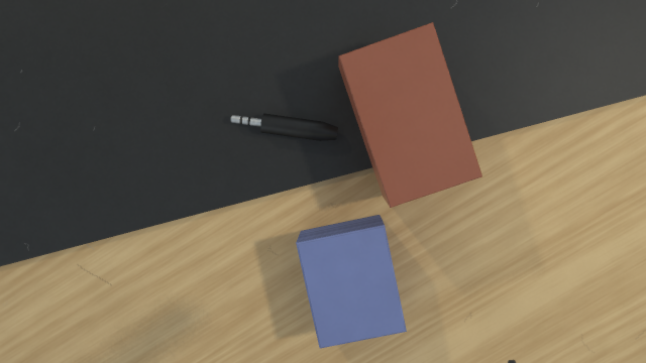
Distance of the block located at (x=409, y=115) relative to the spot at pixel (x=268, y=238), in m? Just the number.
0.088

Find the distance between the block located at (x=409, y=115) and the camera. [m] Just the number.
0.189

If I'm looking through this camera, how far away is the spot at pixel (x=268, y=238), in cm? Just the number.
23.3

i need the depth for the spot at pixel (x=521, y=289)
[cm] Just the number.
23.2

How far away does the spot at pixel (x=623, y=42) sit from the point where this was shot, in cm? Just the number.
21.8

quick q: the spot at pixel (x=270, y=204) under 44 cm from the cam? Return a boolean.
true

